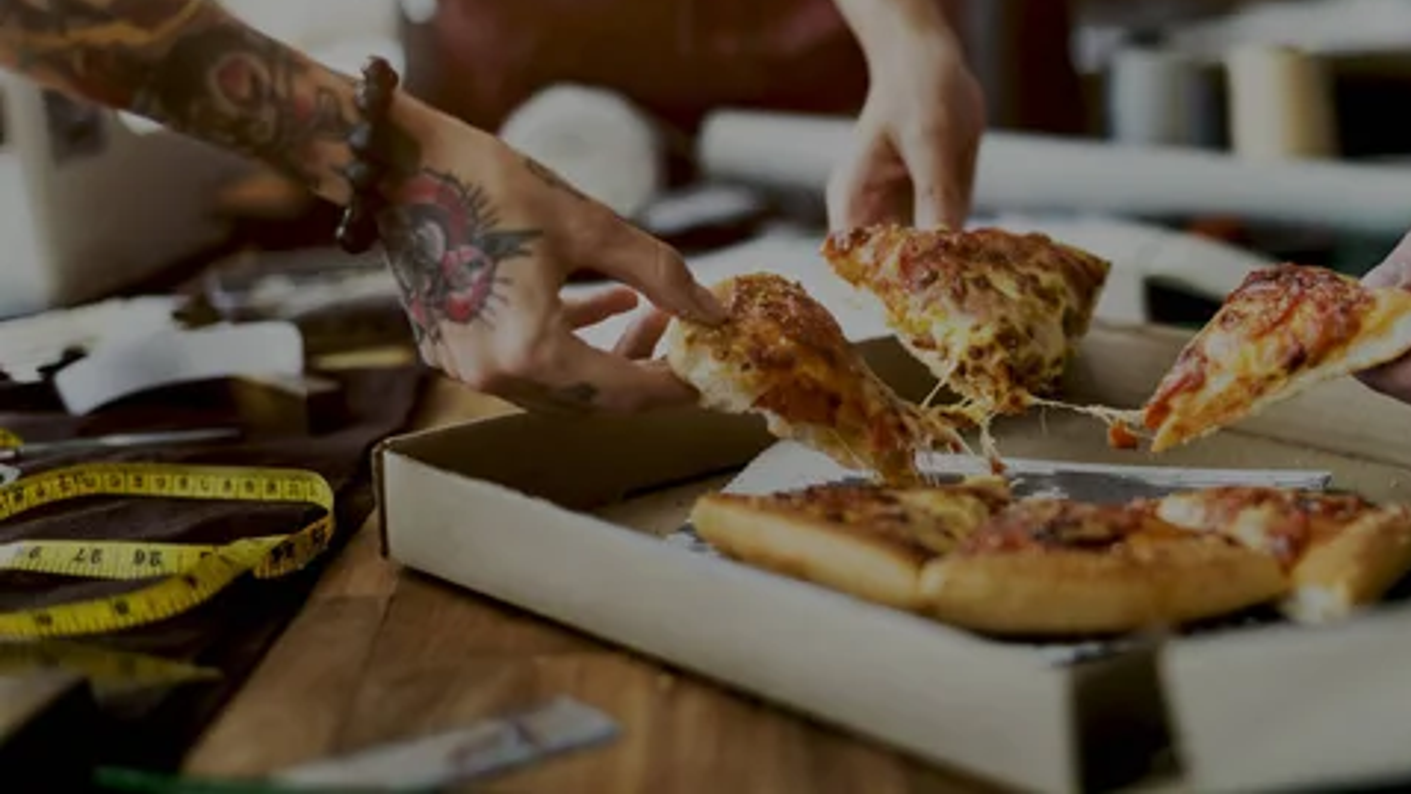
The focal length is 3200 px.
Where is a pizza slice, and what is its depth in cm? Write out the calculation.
Position in the image: (1093, 574)
Opposite edges: (922, 577), (1279, 571)
Size in the image = sqrt((1279 - 922)^2 + (577 - 571)^2) = 357 px
Actual size: about 10.5 cm
Distance = focal length * actual size / size in the image = 3200 * 10.5 / 357 = 94.1 cm
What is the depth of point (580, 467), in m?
1.126
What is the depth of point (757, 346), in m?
1.083
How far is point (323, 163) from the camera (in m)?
1.063
